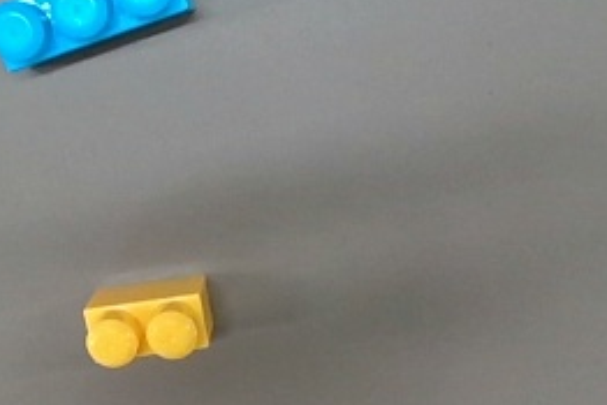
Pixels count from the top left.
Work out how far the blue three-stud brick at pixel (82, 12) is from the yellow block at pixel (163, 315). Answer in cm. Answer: ~15.3 centimetres.
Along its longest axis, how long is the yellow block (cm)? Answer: ~6.3 centimetres.
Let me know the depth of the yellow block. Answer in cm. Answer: ~46.3 centimetres.
